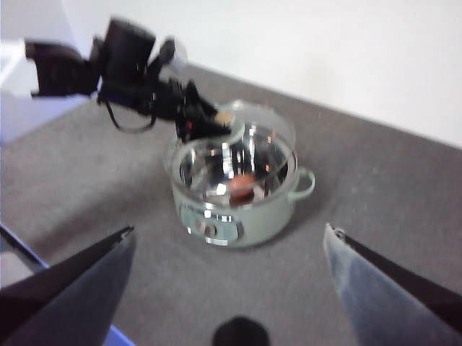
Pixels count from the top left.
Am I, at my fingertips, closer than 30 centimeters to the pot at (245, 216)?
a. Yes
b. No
b
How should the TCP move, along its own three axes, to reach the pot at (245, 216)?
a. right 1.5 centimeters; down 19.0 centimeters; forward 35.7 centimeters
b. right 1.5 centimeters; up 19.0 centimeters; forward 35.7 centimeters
a
